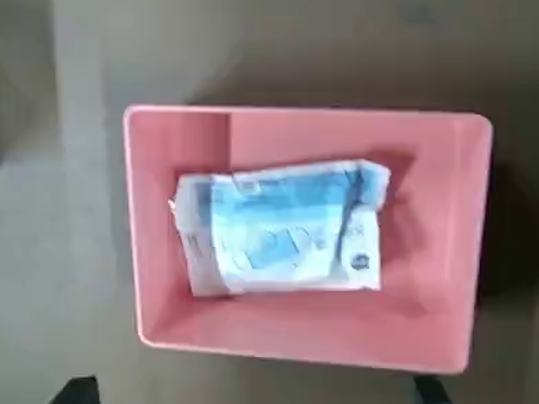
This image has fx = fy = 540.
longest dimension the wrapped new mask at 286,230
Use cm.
22.1 centimetres
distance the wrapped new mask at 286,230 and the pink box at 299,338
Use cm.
11.1 centimetres
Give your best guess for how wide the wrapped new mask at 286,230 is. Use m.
0.141 metres
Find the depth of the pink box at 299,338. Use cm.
54.5 centimetres
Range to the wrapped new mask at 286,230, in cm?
56.5 centimetres
